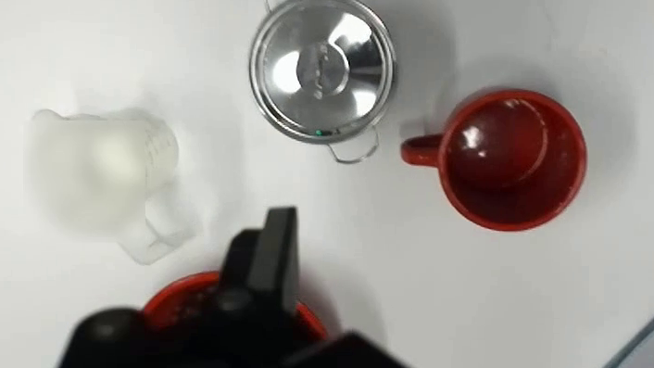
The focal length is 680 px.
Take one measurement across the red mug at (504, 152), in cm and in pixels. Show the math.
Real size ≈ 9.2 cm
Endpoints: (457, 107), (563, 209)
Size in the image = √((563 − 457)² + (209 − 107)²) = 147 px
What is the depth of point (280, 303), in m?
0.12
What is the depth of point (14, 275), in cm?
57.3
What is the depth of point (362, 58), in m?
0.44
